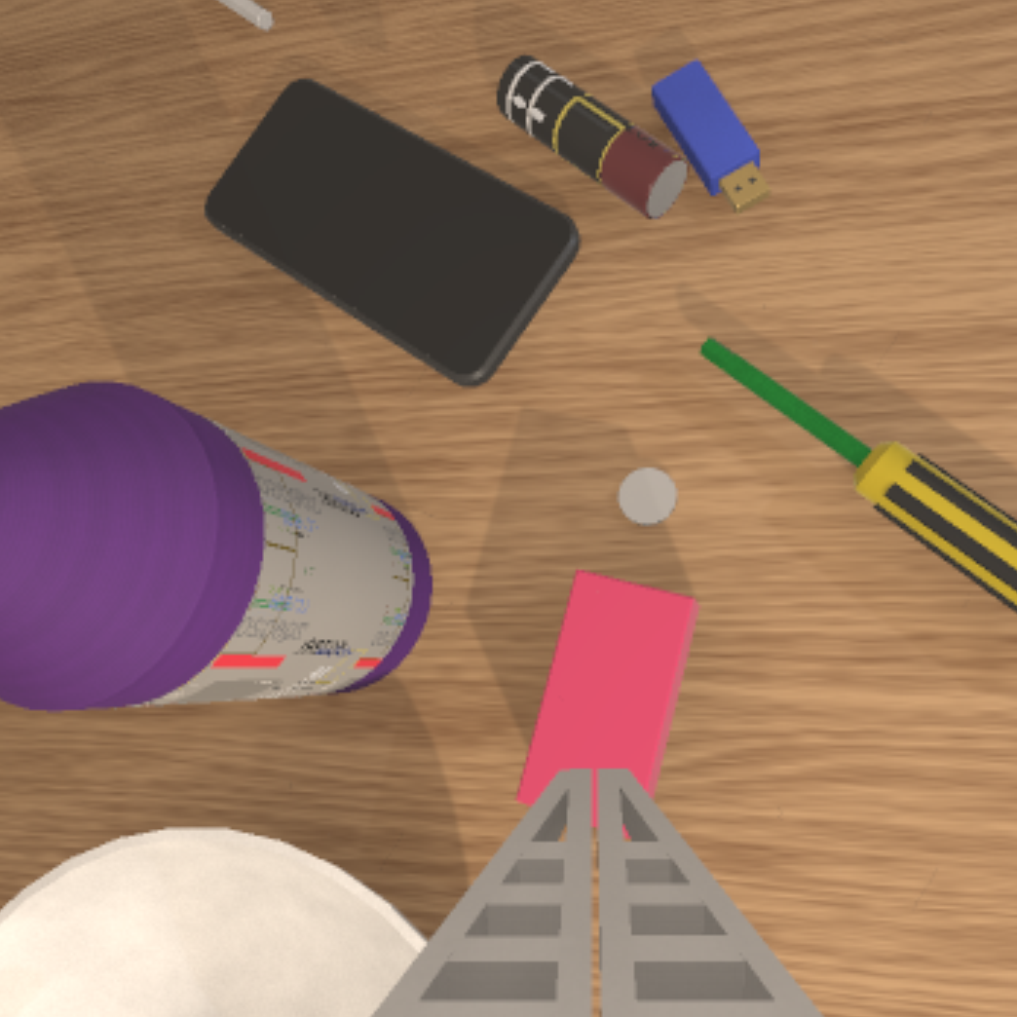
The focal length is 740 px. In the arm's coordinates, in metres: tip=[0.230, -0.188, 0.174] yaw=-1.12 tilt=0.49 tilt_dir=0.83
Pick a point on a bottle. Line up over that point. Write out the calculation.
Bottle: at (94, 547)
Where the gripper would land: (649, 738)
Offset right in the picture ≈ -0.087 m
Offset up in the picture ≈ 0.039 m
Picture right, in the arm's axes = (cos(yaw), sin(yaw)) = (cos(-1.12), sin(-1.12)) = (0.436, -0.900)
Picture up, in the arm's axes = (-sin(yaw), cos(yaw)) = (0.900, 0.436)
Move = offset right · picture right + offset up · picture up = -0.087 · (0.436, -0.900) + 0.039 · (0.900, 0.436) = (-0.003, 0.095) m
Goal = tip + move = (0.230, -0.188) + (-0.003, 0.095) = (0.227, -0.093) m
Length of the move = √((-0.003)² + 0.095²) = 0.095 m
Lined up to begin with (within 0.02 m)? 0.095 ≥ 0.02, so no
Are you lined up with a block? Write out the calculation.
Block: at (612, 685)
Where the gripper would land: (649, 738)
Offset right in the picture ≈ -0.010 m
Offset up in the picture ≈ 0.014 m
Picture right, in the arm's axes = (cos(yaw), sin(yaw)) = (cos(-1.12), sin(-1.12)) = (0.436, -0.900)
Picture up, in the arm's axes = (-sin(yaw), cos(yaw)) = (0.900, 0.436)
Move = offset right · picture right + offset up · picture up = -0.010 · (0.436, -0.900) + 0.014 · (0.900, 0.436) = (0.008, 0.015) m
Goal = tip + move = (0.230, -0.188) + (0.008, 0.015) = (0.238, -0.173) m
Length of the move = √(0.008² + 0.015²) = 0.017 m
Lined up (within 0.02 m)? 0.017 < 0.02, so yes
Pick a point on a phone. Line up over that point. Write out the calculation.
Phone: at (393, 229)
Where the gripper would land: (649, 738)
Offset right in the picture ≈ -0.090 m
Offset up in the picture ≈ 0.171 m
Picture right, in the arm's axes = (cos(yaw), sin(yaw)) = (cos(-1.12), sin(-1.12)) = (0.436, -0.900)
Picture up, in the arm's axes = (-sin(yaw), cos(yaw)) = (0.900, 0.436)
Move = offset right · picture right + offset up · picture up = -0.090 · (0.436, -0.900) + 0.171 · (0.900, 0.436) = (0.115, 0.156) m
Goal = tip + move = (0.230, -0.188) + (0.115, 0.156) = (0.345, -0.032) m
Length of the move = √(0.115² + 0.156²) = 0.194 m
Lined up to begin with (within 0.02 m)? 0.194 ≥ 0.02, so no
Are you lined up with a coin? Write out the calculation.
Coin: at (647, 495)
Where the gripper would land: (649, 738)
Offset right in the picture ≈ -0.003 m
Offset up in the picture ≈ 0.072 m
Picture right, in the arm's axes = (cos(yaw), sin(yaw)) = (cos(-1.12), sin(-1.12)) = (0.436, -0.900)
Picture up, in the arm's axes = (-sin(yaw), cos(yaw)) = (0.900, 0.436)
Move = offset right · picture right + offset up · picture up = -0.003 · (0.436, -0.900) + 0.072 · (0.900, 0.436) = (0.063, 0.034) m
Goal = tip + move = (0.230, -0.188) + (0.063, 0.034) = (0.293, -0.154) m
Length of the move = √(0.063² + 0.034²) = 0.072 m
Lined up (within 0.02 m)? 0.072 ≥ 0.02, so no
